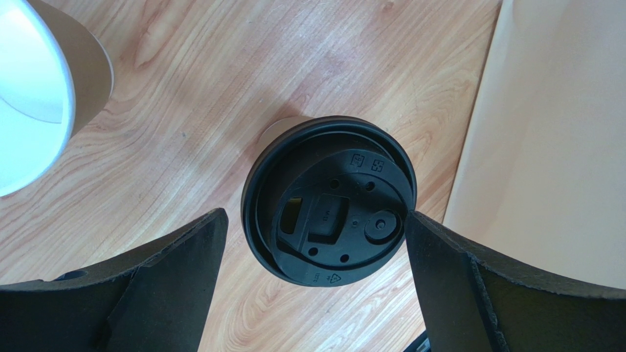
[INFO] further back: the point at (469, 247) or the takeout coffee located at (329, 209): the takeout coffee located at (329, 209)
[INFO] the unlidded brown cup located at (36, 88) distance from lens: 0.182 m
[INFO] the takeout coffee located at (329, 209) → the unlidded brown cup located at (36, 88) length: 0.186 m
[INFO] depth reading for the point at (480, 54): 0.246 m
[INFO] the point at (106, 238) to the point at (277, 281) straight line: 0.134 m
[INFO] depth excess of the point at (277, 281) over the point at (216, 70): 0.069 m
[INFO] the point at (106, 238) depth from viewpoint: 0.226 m
